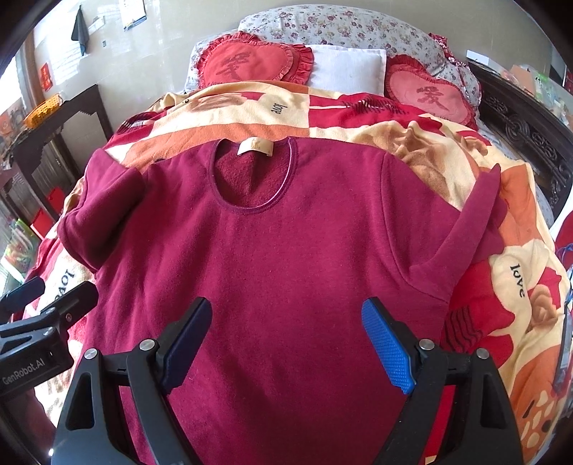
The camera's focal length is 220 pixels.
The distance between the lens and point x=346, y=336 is 158 mm.
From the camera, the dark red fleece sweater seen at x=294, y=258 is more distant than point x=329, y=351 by 42 mm.
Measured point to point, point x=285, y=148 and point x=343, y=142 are 70 mm apart.
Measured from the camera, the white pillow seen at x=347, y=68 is 549 mm away.
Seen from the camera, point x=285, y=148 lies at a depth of 249 mm.
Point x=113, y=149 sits 325 mm from the camera.
